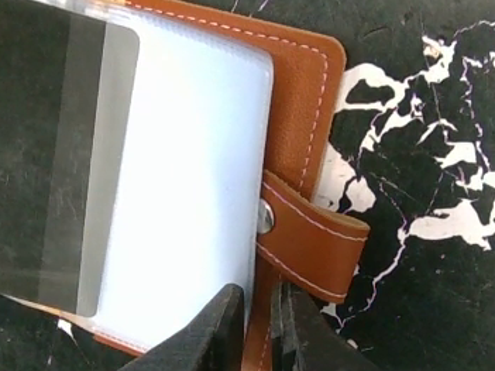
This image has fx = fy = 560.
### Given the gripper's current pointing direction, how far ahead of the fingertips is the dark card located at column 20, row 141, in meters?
0.035

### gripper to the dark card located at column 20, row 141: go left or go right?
left

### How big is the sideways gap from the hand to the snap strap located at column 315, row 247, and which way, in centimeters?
right by 1.5

